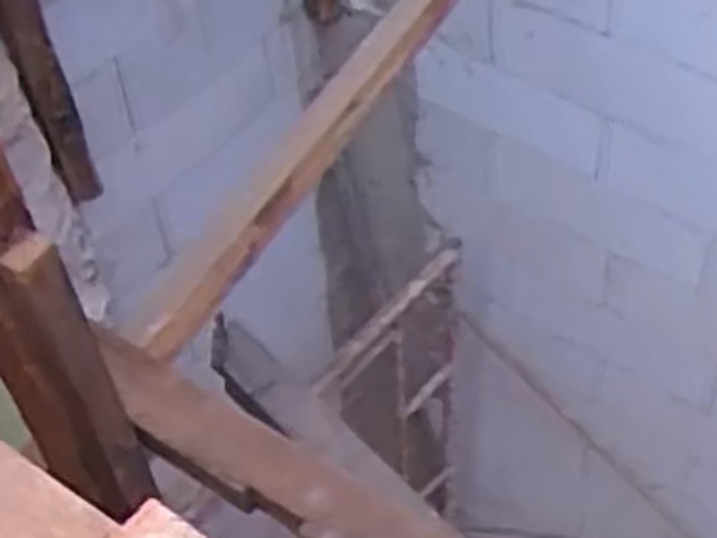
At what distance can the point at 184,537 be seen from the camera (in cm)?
74.5

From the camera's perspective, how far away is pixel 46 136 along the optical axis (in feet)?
7.571

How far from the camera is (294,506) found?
43.56 inches

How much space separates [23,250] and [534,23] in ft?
5.803

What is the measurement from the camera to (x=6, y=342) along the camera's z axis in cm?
103.2

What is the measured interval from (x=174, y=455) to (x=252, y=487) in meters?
0.099

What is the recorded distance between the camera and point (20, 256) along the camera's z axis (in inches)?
37.31

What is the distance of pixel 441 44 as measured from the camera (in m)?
2.790

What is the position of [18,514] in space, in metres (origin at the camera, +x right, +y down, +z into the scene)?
(-0.222, 0.161, 0.787)

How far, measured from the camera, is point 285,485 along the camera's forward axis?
1.116m

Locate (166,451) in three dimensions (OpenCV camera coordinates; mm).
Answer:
(-190, 183, 1186)

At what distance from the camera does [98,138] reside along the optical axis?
2514 mm

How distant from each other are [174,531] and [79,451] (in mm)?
412

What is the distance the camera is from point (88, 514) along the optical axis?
78.1 centimetres

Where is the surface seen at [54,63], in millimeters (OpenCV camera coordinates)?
(-562, -382, 2219)
